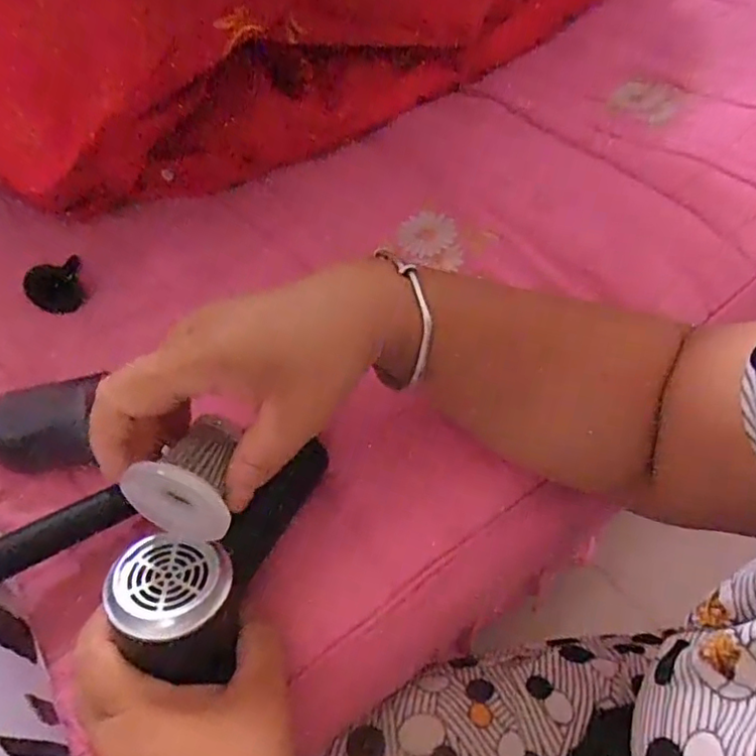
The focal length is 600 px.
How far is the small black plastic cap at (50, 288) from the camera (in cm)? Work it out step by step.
Endpoints: (22, 287), (84, 287)
Physical size: about 4.9 cm
Apparent size = 84 - 22 = 62 px
Depth = focal length * physical size / apparent size = 600 * 4.9 / 62 = 47.4 cm
